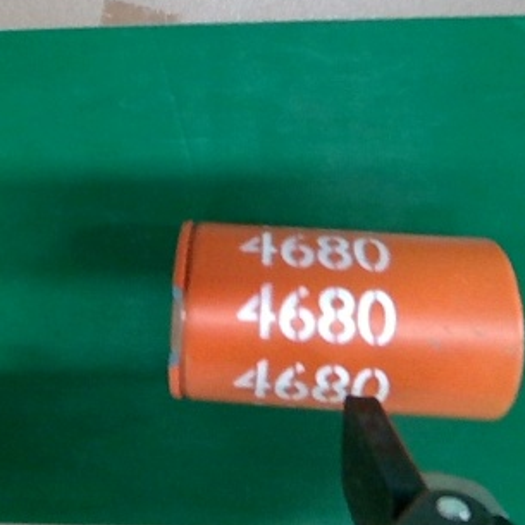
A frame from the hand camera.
What width must the gripper clear to close on the orange cylinder? Give it in inches.
Answer:
Around 1.5 in, I'd say.
